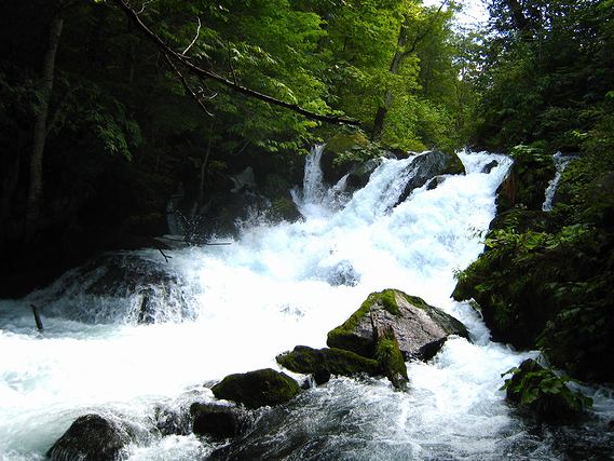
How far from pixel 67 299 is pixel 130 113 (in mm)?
4799

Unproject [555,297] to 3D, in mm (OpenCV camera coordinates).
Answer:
(3385, 912, 5723)

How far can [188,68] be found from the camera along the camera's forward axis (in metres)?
1.42

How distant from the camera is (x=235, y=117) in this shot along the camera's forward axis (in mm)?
12644

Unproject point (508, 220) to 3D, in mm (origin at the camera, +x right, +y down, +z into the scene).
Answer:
(3960, -191, 8260)

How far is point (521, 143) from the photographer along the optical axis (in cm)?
1217

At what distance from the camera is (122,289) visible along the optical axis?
9961 mm

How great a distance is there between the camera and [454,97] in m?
28.3

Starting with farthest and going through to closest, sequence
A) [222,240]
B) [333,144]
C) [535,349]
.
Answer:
1. [333,144]
2. [222,240]
3. [535,349]

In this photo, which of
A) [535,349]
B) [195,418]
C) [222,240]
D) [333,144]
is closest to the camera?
[195,418]

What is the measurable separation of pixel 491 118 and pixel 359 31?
6.14 m

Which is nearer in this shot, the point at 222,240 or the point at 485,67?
the point at 222,240

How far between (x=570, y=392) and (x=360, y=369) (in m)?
2.77

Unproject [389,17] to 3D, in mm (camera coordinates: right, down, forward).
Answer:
(3247, -8402, 16795)

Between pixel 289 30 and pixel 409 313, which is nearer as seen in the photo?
pixel 409 313

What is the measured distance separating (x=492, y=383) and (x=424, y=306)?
2.02 metres

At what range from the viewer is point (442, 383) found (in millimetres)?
6008

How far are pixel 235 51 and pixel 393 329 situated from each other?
6361 millimetres

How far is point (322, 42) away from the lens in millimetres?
17333

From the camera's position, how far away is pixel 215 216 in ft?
47.4

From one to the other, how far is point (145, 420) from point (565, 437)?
474 centimetres

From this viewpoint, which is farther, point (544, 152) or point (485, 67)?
point (485, 67)

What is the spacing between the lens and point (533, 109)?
40.8 ft
